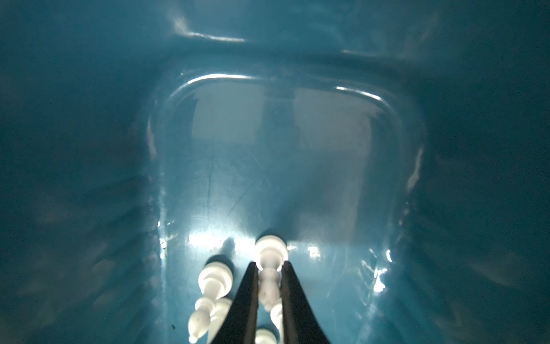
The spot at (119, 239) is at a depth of 3.6 inches.
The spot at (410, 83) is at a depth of 3.1 inches.
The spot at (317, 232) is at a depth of 4.3 inches.
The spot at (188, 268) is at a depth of 4.6 inches.
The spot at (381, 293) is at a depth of 4.4 inches.
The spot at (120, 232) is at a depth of 3.6 inches.
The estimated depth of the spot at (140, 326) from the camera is 4.5 inches.
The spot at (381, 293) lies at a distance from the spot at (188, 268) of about 4.5 inches.
